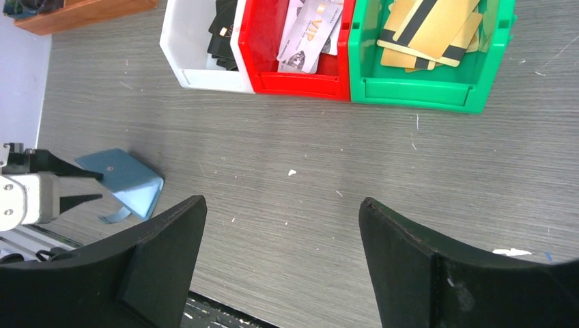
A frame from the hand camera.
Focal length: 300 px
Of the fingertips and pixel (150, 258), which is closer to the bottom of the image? Pixel (150, 258).
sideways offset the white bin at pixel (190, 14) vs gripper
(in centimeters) 12.5 cm left.
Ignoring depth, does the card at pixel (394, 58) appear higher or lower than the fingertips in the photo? Higher.
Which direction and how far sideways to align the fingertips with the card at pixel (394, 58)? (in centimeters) 12.0 cm right.
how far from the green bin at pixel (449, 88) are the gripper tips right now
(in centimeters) 20.4 cm.
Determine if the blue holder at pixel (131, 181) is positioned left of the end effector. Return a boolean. True
